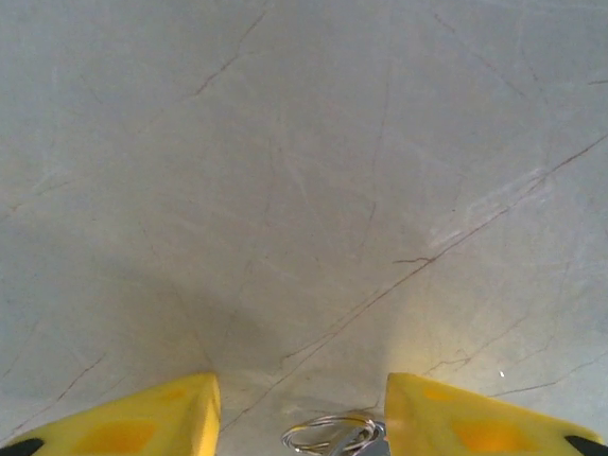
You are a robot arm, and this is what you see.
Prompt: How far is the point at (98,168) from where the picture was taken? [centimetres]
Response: 7.1 centimetres

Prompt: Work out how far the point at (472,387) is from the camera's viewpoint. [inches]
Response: 3.9 inches

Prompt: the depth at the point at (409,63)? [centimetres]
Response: 7.0 centimetres

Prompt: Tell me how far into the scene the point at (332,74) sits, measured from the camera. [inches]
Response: 2.7 inches

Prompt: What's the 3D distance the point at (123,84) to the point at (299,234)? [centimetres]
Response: 4.0 centimetres

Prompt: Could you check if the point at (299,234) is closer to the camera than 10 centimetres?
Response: yes

